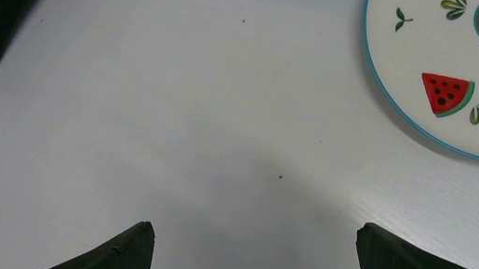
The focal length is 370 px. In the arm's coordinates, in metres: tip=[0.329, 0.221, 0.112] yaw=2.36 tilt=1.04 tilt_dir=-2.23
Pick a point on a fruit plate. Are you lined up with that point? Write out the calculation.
Fruit plate: pixel (458, 20)
Going straight down, the gripper lands at: (291, 235)
Gap right in the image: about 0.129 m
Gap up in the image: about 0.158 m
Image right, in the arm's axes = (cos(yaw), sin(yaw)) = (cos(2.36), sin(2.36)) = (-0.710, 0.704)
Image up, in the arm's axes = (-sin(yaw), cos(yaw)) = (-0.704, -0.710)
Move = gap right * image right + gap up * image up = 0.129 * (-0.710, 0.704) + 0.158 * (-0.704, -0.710) = (-0.203, -0.021) m
New position = tip + move = (0.329, 0.221) + (-0.203, -0.021) = (0.126, 0.200) m
Distance to move = sqrt((-0.203)^2 + (-0.021)^2) = 0.204 m
Lined up (within 0.02 m)? 0.204 >= 0.02, so no
